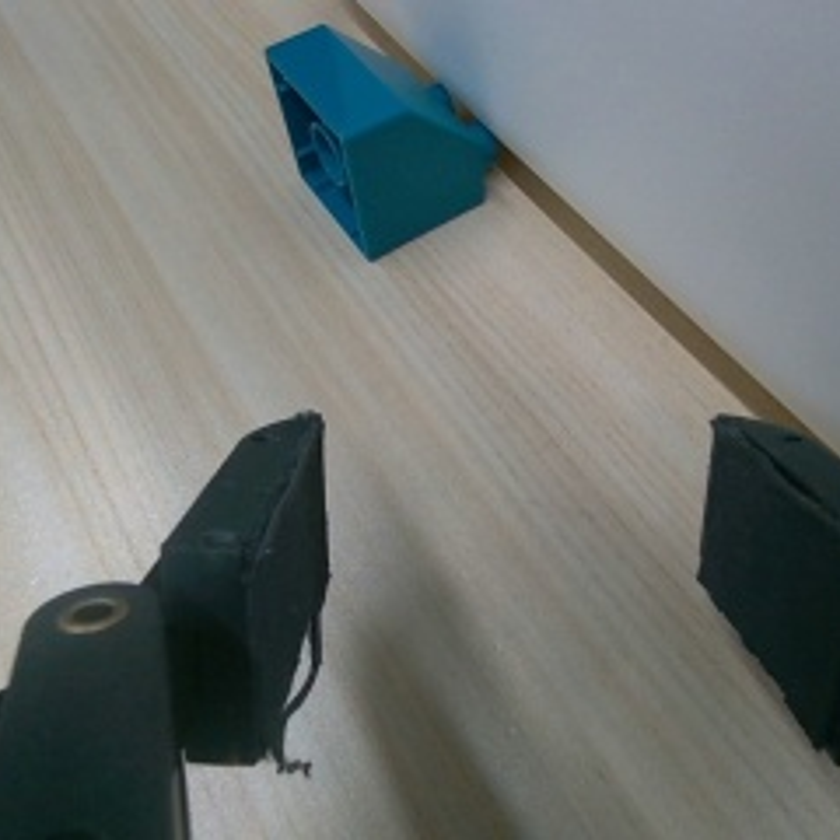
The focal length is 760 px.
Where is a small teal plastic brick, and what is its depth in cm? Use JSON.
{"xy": [393, 159], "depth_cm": 14.1}
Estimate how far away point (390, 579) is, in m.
0.123
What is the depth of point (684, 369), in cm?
14.0
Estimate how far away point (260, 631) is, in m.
0.071
